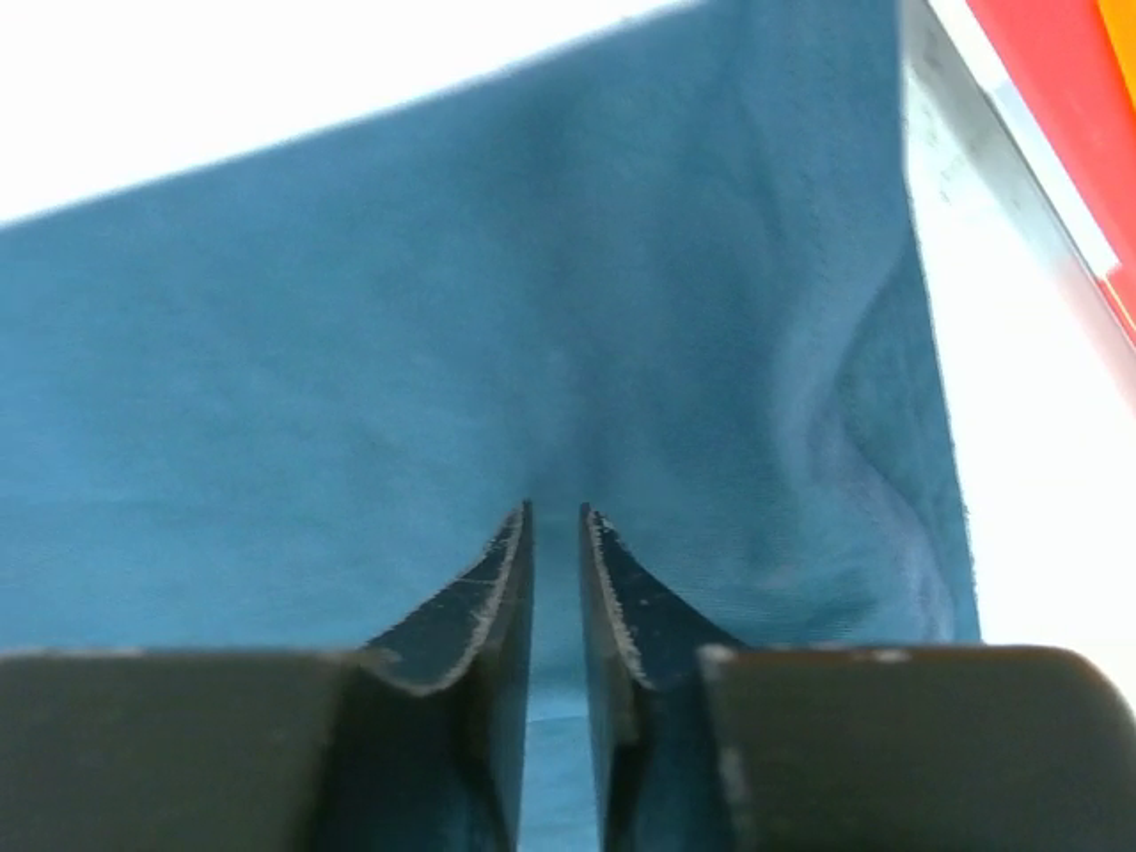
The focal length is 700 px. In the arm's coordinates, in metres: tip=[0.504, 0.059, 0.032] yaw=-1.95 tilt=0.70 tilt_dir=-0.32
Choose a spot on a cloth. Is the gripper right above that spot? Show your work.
Cloth: at (613, 276)
Going straight down, the gripper lands at: (557, 515)
Gap right in the image ≈ 0.013 m
Gap up in the image ≈ 0.052 m
Image right, in the arm's axes = (cos(yaw), sin(yaw)) = (cos(-1.95), sin(-1.95)) = (-0.370, -0.929)
Image up, in the arm's axes = (-sin(yaw), cos(yaw)) = (0.929, -0.370)
Move = gap right × image right + gap up × image up = 0.013 × (-0.370, -0.929) + 0.052 × (0.929, -0.370) = (0.043, -0.031) m
Target = tip + move = (0.504, 0.059) + (0.043, -0.031) = (0.547, 0.028) m
Length of the move = √(0.043² + (-0.031)²) = 0.053 m
Lined up (within 0.02 m)? 0.053 ≥ 0.02, so no
